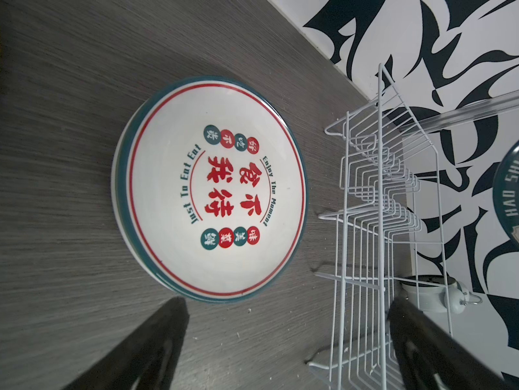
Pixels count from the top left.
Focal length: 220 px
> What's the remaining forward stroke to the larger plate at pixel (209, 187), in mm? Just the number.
130
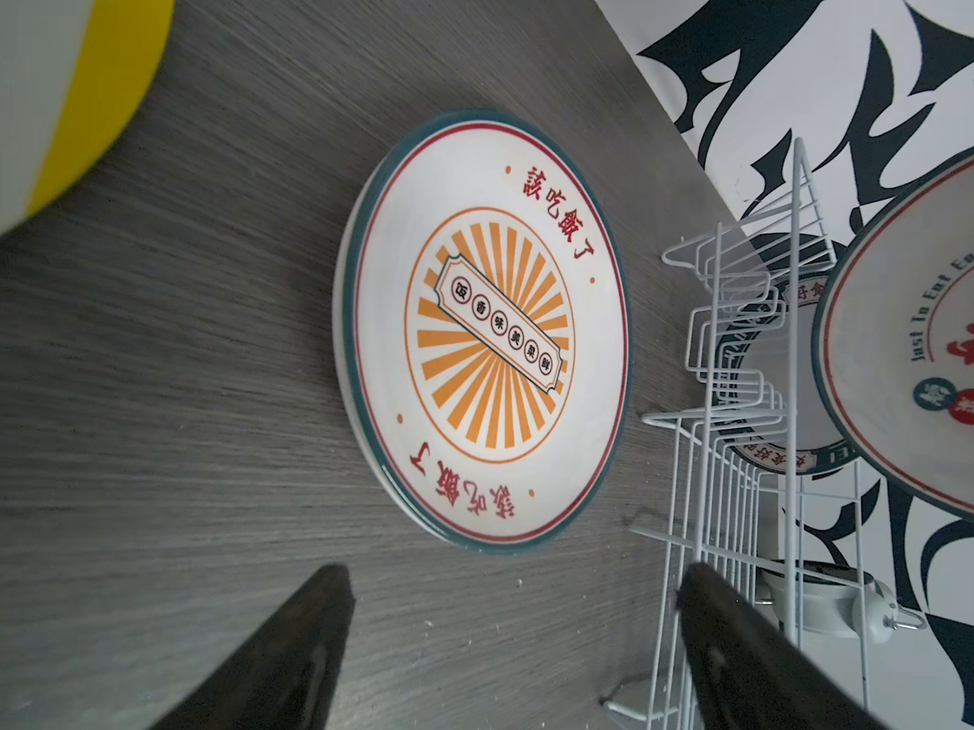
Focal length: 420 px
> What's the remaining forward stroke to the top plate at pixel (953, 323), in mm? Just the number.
157
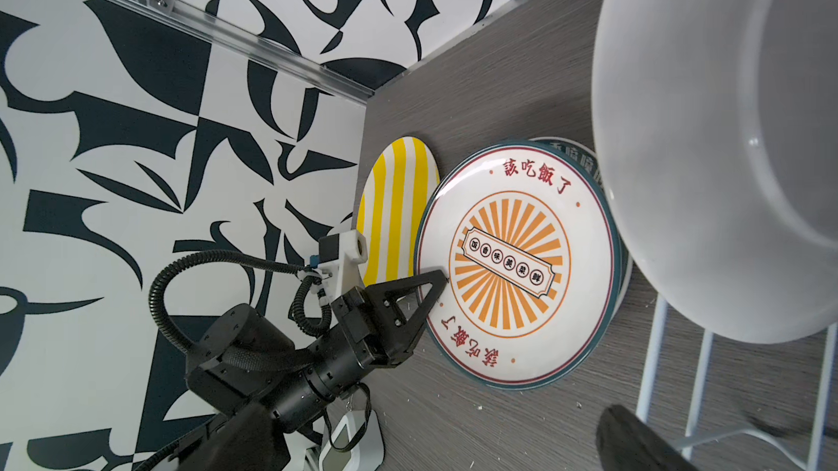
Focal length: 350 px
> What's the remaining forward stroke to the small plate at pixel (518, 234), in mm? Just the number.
213
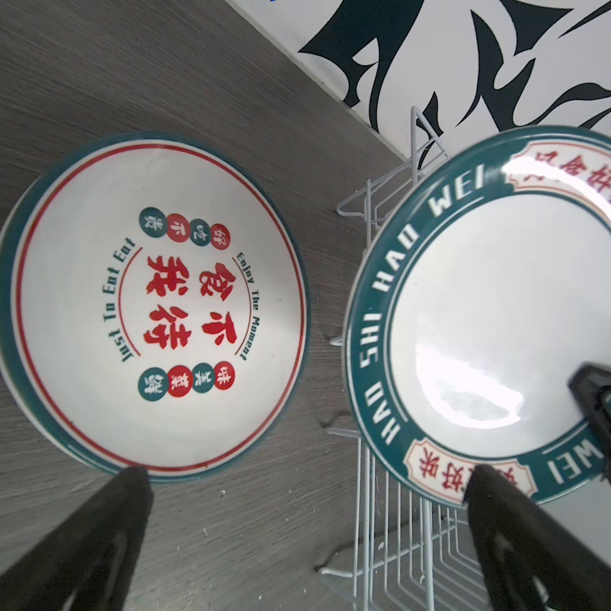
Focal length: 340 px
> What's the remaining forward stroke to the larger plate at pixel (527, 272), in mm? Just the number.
96
